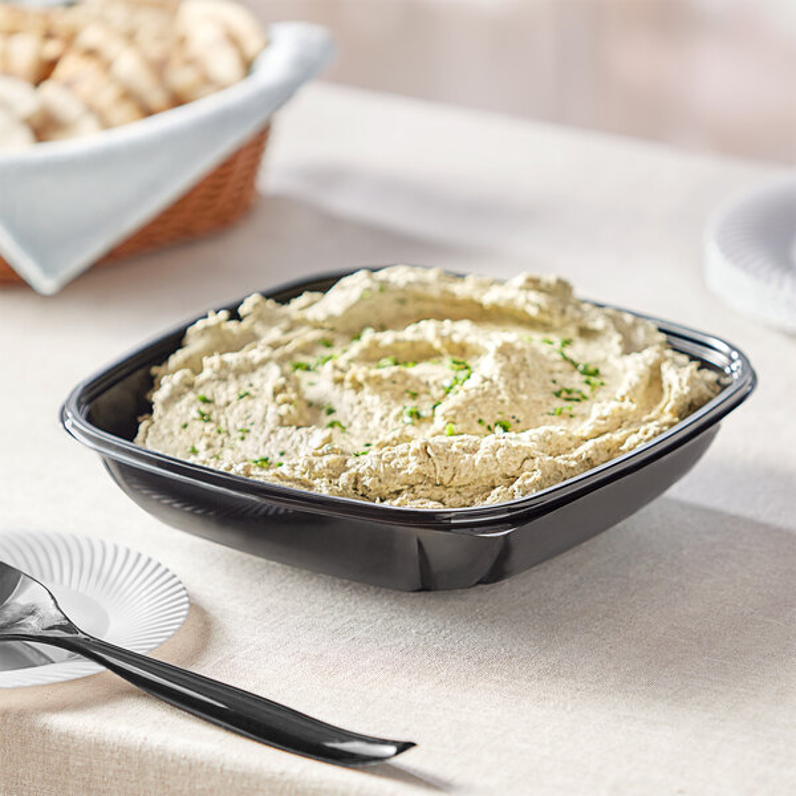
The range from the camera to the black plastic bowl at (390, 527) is 74.2 cm.
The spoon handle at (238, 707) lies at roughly 71.3 cm from the camera.
